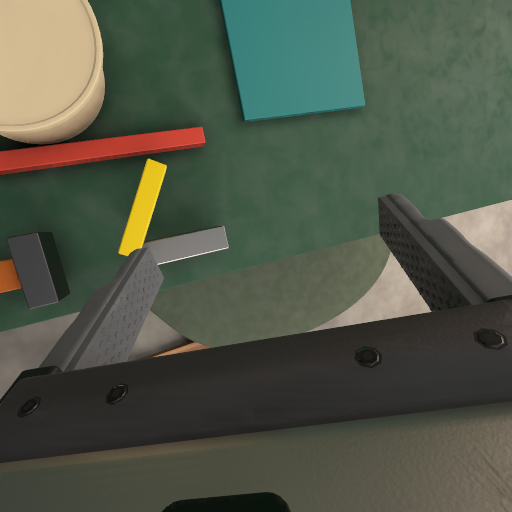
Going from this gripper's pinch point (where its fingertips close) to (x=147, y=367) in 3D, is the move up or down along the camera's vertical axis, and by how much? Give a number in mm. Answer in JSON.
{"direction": "down", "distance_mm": 32}

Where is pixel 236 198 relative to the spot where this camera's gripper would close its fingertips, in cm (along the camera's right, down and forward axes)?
(-3.2, -7.9, 31.8)

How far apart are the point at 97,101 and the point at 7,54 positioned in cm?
9.0

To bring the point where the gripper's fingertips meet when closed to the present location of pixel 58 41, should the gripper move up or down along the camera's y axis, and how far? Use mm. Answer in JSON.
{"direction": "up", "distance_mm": 208}

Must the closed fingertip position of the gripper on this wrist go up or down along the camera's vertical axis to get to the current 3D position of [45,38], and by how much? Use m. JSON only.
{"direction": "up", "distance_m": 0.209}

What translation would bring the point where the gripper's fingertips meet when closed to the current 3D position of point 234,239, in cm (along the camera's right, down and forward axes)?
(-3.6, -1.8, 32.2)

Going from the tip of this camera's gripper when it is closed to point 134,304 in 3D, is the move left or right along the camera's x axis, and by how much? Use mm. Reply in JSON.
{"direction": "left", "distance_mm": 54}

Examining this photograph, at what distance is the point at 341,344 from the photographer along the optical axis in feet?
0.199

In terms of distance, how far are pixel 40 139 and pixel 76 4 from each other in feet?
0.480

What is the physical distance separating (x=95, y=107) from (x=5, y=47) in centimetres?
9.4

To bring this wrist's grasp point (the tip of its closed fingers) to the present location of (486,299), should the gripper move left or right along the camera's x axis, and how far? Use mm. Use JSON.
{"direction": "right", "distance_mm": 54}

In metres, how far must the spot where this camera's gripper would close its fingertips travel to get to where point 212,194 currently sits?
0.325

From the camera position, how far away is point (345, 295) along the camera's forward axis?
1.509 meters

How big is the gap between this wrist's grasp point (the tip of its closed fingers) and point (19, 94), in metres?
0.321

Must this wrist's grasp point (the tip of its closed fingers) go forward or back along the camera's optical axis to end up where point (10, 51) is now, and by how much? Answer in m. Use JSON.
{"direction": "forward", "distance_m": 0.150}

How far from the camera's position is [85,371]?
72mm

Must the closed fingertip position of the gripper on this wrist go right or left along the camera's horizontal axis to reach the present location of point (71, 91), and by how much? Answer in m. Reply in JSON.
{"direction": "left", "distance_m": 0.193}

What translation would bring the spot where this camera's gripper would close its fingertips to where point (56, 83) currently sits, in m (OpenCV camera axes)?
(-0.205, -0.167, 0.164)

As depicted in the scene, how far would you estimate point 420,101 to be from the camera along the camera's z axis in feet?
1.823

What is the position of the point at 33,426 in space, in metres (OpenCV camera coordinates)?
(-0.044, 0.034, 0.062)
